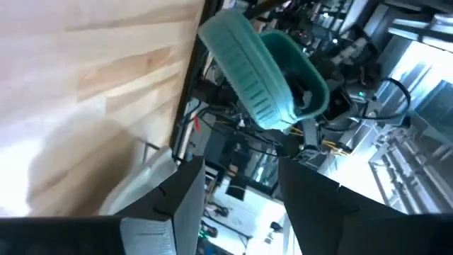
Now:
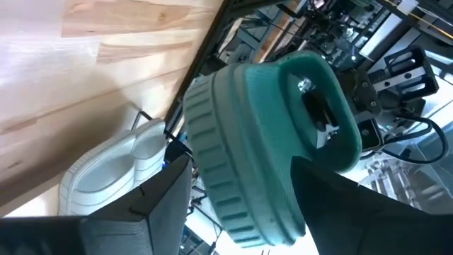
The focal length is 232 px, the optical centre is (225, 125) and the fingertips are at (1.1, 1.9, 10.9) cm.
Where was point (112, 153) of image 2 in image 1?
[133, 186]
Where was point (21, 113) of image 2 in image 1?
[56, 171]
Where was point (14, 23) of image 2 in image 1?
[43, 105]
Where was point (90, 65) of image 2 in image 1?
[101, 117]
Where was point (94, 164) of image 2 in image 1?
[121, 199]
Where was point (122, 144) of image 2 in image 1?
[140, 176]
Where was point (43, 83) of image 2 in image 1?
[68, 142]
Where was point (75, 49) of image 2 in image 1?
[88, 108]
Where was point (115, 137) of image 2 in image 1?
[132, 173]
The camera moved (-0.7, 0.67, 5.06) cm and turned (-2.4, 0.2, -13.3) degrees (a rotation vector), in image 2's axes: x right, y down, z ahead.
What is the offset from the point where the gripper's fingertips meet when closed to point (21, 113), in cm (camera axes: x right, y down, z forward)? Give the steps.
Same point in image 1: (56, 171)
Lens distortion: small
Corrected for the turn = (56, 171) rotated by (2.4, -0.2, 13.3) degrees = (50, 121)
Shift in x = 50 - 21 = 29 px
Pixels from centre = 50 - 225 = -175 px
Depth = (focal length * move right - pixels from centre * move ahead) / shift = (232 * (-0.7) - (-175) * 5.06) / 29 = (-162.4 - (-885.5)) / 29 = 723.1 / 29 = 24.9 cm
Right of the camera ~ -22.2 cm
Down from the camera ~ -1.3 cm
Offset = (right, down, depth) - fingertips = (-22.2, -1.3, 24.9) - (1.1, 1.9, 10.9) = (-23.3, -3.2, 14.0) cm
Between the fingers? no
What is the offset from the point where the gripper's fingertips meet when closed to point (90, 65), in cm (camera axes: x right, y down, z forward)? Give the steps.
Same point in image 1: (101, 117)
Lens distortion: small
Corrected for the turn = (101, 117) rotated by (2.4, -0.2, 13.3) degrees = (106, 79)
Shift in x = 106 - 90 = 16 px
Pixels from centre = 106 - 225 = -119 px
Depth = (focal length * move right - pixels from centre * move ahead) / shift = (232 * (-0.7) - (-119) * 5.06) / 16 = (-162.4 - (-602.14)) / 16 = 439.74 / 16 = 27.5 cm
Right of the camera = (x - centre x) * depth / focal length = (90 - 225) * 27.5 / 232 = -16.0 cm
Down from the camera = (y - centre y) * depth / focal length = (65 - 125) * 27.5 / 232 = -7.1 cm
Offset = (right, down, depth) - fingertips = (-16.0, -7.1, 27.5) - (1.1, 1.9, 10.9) = (-17.1, -9.0, 16.6) cm
Between the fingers? no
